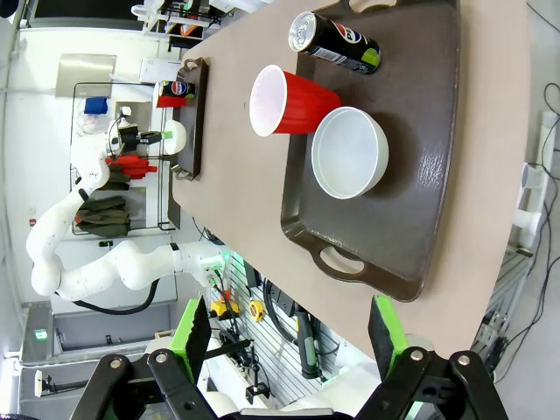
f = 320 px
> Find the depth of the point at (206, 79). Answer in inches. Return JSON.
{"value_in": 34.5}
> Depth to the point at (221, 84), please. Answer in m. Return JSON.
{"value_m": 0.799}
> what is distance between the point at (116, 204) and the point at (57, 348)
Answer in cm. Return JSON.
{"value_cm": 235.8}
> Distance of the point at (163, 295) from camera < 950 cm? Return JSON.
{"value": true}
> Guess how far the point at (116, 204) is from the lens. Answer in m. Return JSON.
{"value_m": 3.980}
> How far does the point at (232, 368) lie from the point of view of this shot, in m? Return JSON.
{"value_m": 0.971}
